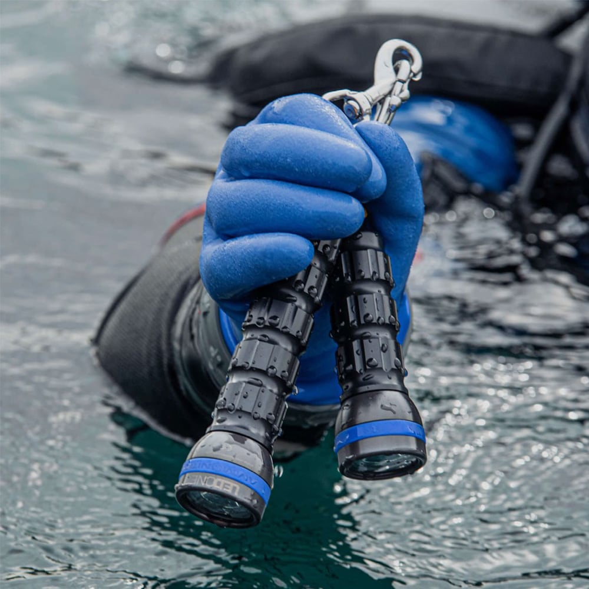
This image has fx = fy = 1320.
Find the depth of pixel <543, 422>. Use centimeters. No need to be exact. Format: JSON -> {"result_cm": 86}
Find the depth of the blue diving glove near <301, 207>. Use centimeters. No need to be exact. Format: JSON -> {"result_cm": 63}
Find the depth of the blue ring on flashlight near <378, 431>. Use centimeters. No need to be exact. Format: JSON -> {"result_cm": 59}
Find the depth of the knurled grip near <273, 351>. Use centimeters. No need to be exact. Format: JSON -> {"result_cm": 61}
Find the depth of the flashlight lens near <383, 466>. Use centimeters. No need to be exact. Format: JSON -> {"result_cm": 61}
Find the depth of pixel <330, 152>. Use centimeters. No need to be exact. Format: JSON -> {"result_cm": 63}
